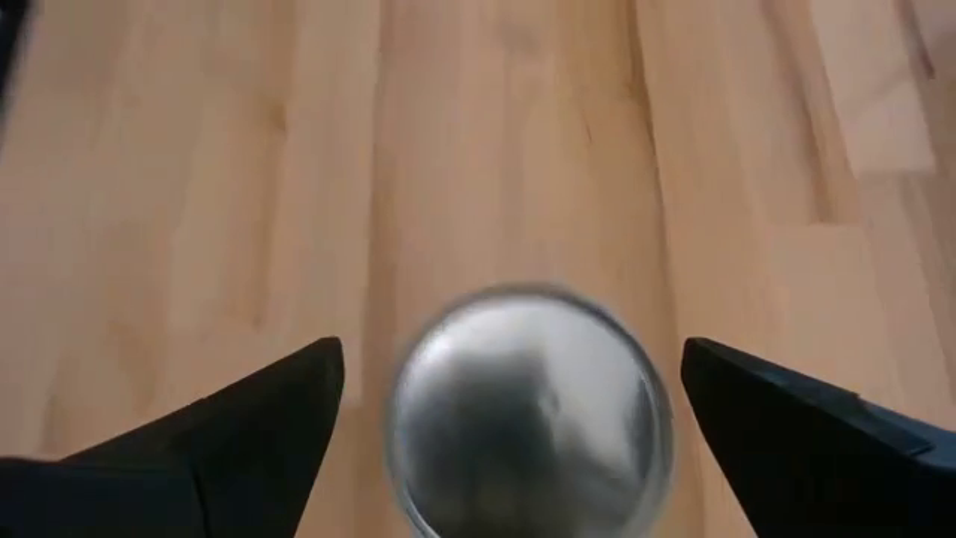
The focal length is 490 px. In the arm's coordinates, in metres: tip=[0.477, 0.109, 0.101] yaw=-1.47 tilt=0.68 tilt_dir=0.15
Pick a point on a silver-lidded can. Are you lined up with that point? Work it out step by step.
Silver-lidded can: at (529, 435)
Going straight down, the gripper lands at: (521, 360)
Offset right in the image ≈ 0.001 m
Offset up in the image ≈ -0.017 m
Image right, in the arm's axes = (cos(yaw), sin(yaw)) = (cos(-1.47), sin(-1.47)) = (0.101, -0.995)
Image up, in the arm's axes = (-sin(yaw), cos(yaw)) = (0.995, 0.101)
Move = offset right * image right + offset up * image up = 0.001 * (0.101, -0.995) + (-0.017) * (0.995, 0.101) = (-0.017, -0.003) m
Goal = tip + move = (0.477, 0.109) + (-0.017, -0.003) = (0.460, 0.106) m
Length of the move = sqrt((-0.017)^2 + (-0.003)^2) = 0.017 m
Lined up (within 0.02 m)? 0.017 < 0.02, so yes
